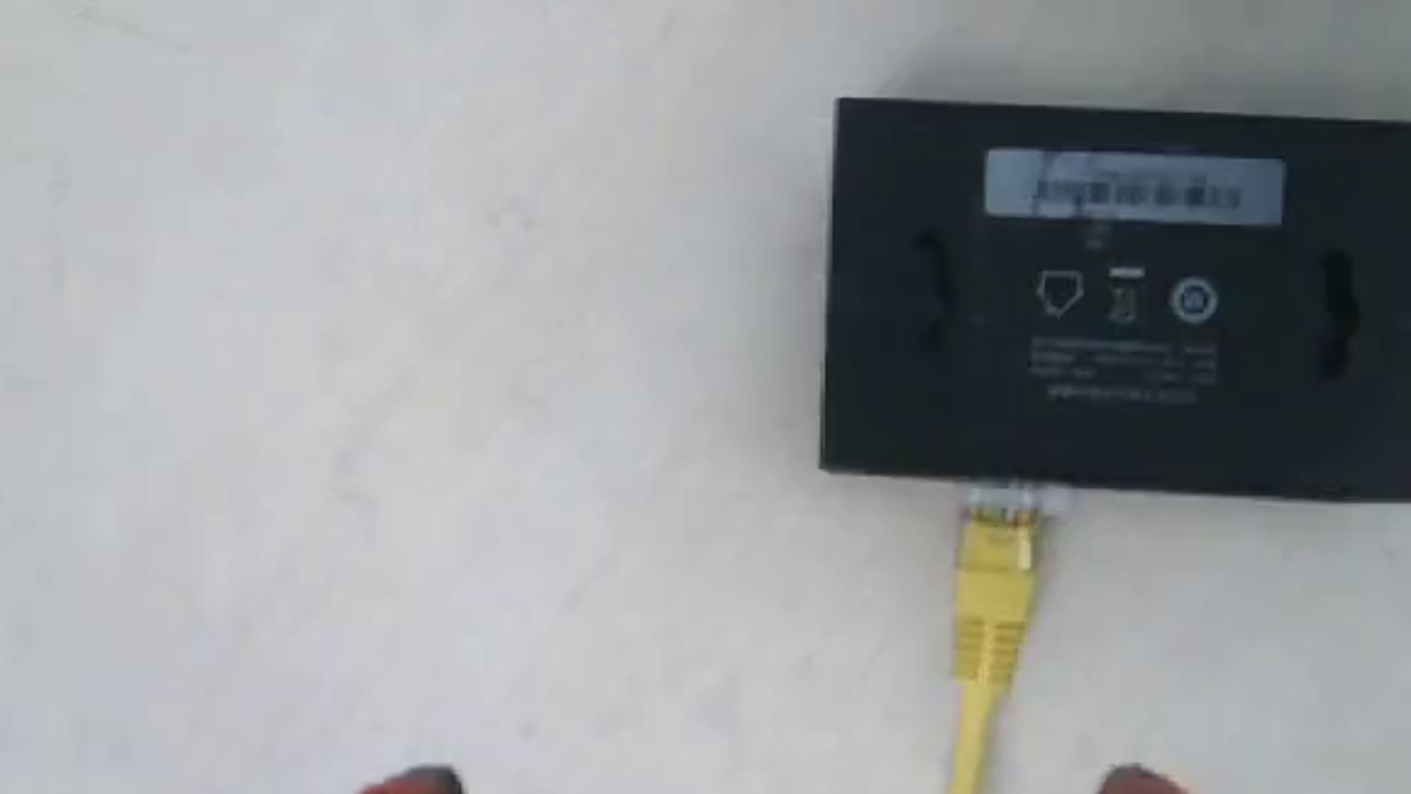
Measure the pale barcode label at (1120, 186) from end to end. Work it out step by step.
Actual size ≈ 3.8 cm
Edges: (988, 182), (1283, 193)
Size in pixels = √((1283 − 988)² + (193 − 182)²) = 295 px
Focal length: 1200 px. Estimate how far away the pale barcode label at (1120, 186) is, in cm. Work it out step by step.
Depth = focal length × actual size / size in pixels = 1200 × 3.8 / 295 = 15.5 cm
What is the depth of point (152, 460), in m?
0.195
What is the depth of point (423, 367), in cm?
19.4
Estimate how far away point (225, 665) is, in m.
0.196
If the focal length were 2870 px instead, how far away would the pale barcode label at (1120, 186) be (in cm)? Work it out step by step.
Depth = focal length × actual size / size in pixels = 2870 × 3.8 / 295 = 37.0 cm
